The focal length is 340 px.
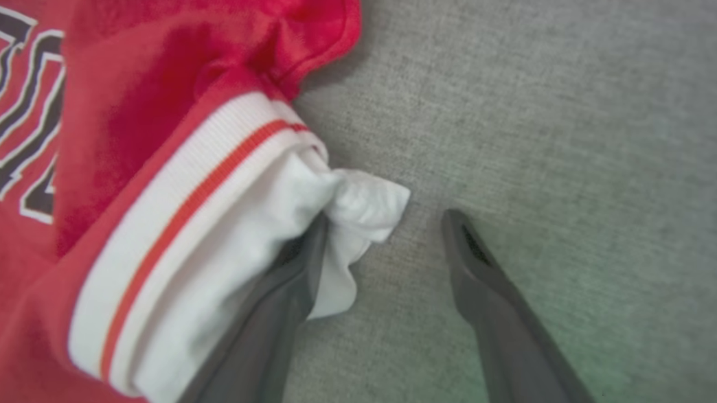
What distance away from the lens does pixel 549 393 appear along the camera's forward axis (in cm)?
5.8

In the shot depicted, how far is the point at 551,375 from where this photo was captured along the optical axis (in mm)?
60

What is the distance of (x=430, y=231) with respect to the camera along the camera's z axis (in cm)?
10.4

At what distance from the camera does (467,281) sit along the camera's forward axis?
82 millimetres

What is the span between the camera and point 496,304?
0.075m

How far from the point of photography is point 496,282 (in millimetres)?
80
